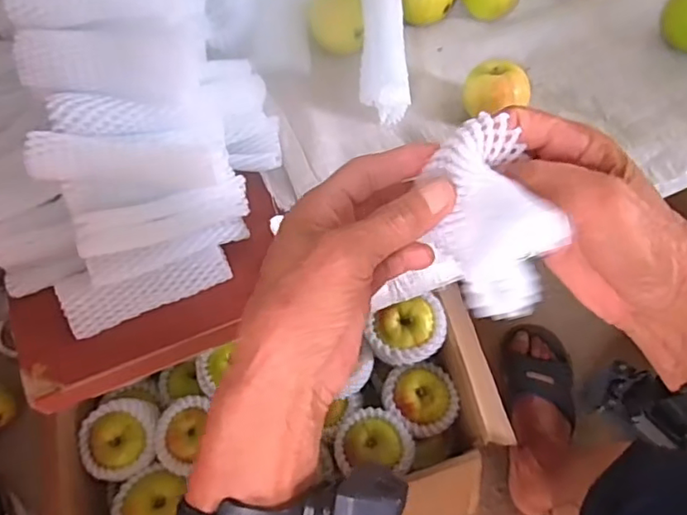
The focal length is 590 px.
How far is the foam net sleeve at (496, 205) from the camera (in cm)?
27.7
